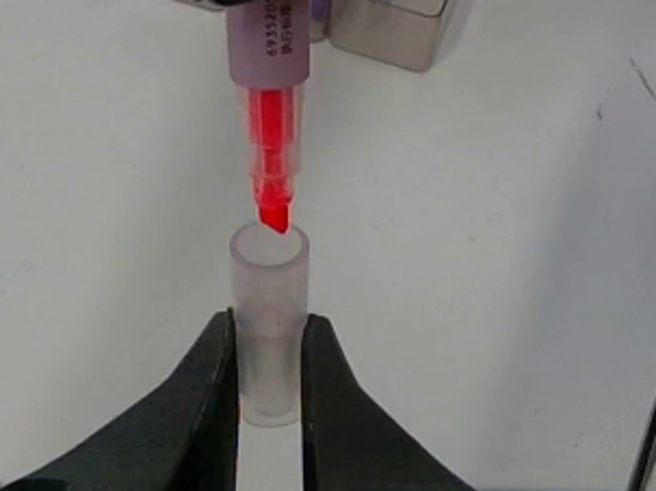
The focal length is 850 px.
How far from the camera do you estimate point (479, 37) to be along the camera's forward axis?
62.2cm

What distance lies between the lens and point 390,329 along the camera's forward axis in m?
0.520

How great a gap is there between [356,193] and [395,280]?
66mm

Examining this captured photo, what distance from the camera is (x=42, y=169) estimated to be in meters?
0.560

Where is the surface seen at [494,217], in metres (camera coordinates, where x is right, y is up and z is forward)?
(0.109, 0.019, 0.557)

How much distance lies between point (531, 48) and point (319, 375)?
0.552 metres

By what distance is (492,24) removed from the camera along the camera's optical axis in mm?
627

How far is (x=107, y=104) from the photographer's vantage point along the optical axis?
0.585 metres

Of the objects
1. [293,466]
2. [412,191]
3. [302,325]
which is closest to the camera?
[302,325]

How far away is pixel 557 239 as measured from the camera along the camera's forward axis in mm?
552

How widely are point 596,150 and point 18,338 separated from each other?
1.302 ft

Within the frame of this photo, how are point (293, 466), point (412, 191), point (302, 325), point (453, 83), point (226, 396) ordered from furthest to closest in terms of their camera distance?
point (453, 83)
point (412, 191)
point (293, 466)
point (302, 325)
point (226, 396)

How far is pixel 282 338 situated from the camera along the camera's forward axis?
0.472 ft

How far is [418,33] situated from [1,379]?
35.8 cm

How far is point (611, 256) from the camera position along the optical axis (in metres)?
0.548

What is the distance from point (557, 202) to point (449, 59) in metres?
0.133

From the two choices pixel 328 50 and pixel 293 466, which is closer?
pixel 293 466

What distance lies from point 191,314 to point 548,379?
0.718 feet

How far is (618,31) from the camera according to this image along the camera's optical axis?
2.063ft

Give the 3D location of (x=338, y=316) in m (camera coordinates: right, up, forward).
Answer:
(0.006, -0.044, 0.523)

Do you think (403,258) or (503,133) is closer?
(403,258)

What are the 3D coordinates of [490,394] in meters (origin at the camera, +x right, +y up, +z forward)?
(0.096, -0.088, 0.505)
